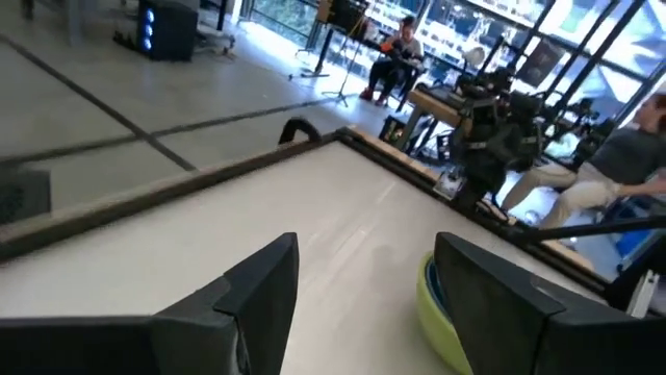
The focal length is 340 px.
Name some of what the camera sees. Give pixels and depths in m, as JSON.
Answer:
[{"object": "table", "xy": [359, 224], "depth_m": 0.588}]

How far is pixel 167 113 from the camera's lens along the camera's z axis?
7.271 ft

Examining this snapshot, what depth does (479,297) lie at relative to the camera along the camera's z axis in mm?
79

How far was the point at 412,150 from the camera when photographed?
9.385 ft

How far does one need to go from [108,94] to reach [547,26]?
4.31 meters

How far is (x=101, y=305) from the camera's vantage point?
0.939 feet

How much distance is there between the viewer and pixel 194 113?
2.37 meters

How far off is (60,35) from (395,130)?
2.68 meters

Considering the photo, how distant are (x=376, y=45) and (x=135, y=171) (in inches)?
120.10

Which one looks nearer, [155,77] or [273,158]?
[273,158]

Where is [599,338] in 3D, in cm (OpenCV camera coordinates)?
(3.8, 2.1, 4.7)

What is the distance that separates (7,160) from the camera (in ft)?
4.48

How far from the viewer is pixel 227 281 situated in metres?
0.07

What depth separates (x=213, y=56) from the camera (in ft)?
11.75

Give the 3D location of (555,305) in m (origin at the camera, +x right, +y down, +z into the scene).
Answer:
(0.040, 0.021, 0.061)

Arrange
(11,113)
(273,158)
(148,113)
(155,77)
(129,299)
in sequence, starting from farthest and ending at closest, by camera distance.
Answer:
(155,77)
(148,113)
(11,113)
(273,158)
(129,299)

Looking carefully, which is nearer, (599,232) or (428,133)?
(599,232)

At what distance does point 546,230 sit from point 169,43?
121.68 inches
